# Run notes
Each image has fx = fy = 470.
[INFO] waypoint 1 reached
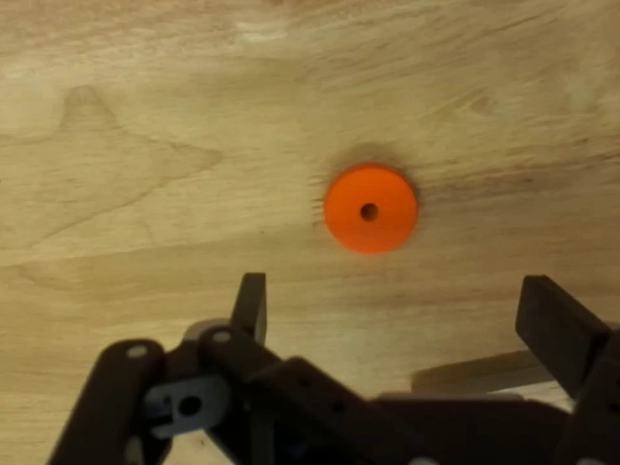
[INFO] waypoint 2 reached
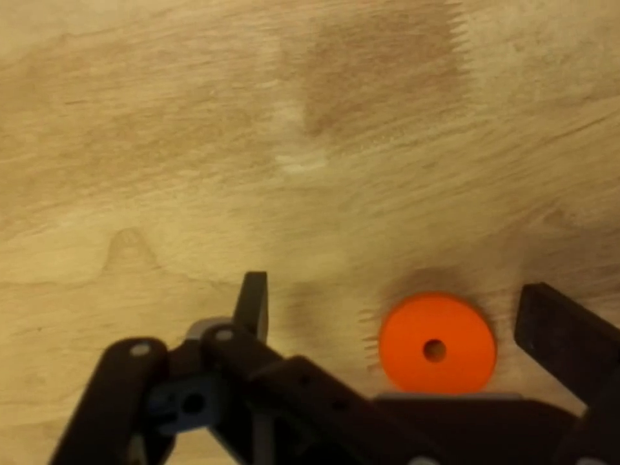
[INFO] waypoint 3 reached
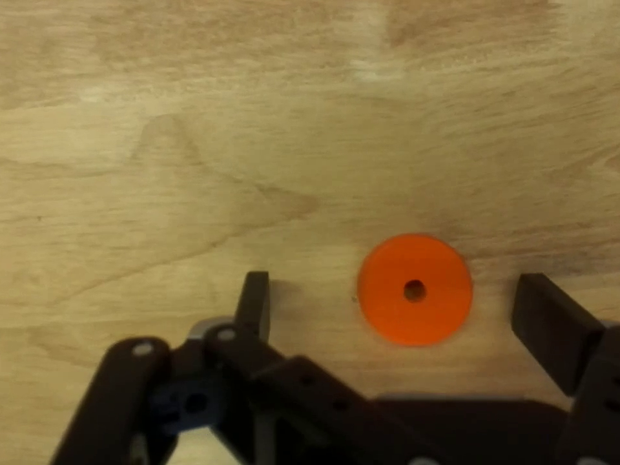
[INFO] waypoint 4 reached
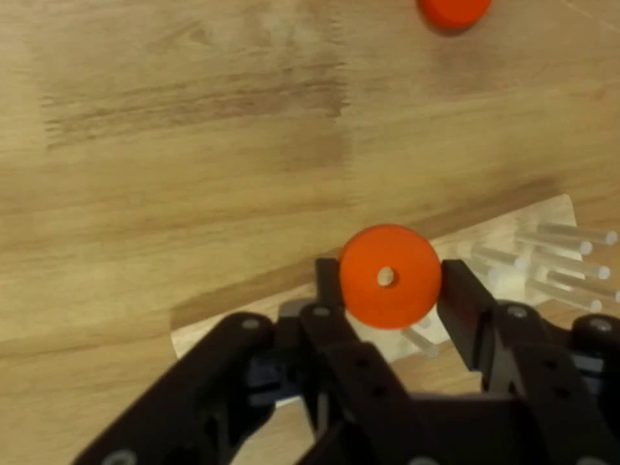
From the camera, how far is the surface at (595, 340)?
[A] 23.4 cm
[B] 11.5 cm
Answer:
B
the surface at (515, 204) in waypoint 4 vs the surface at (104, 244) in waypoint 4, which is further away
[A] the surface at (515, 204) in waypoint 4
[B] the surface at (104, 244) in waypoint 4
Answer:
A
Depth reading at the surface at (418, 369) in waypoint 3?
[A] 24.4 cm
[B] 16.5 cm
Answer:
B
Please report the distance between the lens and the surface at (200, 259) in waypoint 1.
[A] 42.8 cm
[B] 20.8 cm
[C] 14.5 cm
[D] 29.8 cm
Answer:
B
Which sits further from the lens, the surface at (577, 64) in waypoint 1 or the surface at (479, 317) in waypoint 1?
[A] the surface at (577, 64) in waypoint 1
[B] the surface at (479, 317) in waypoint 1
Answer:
B
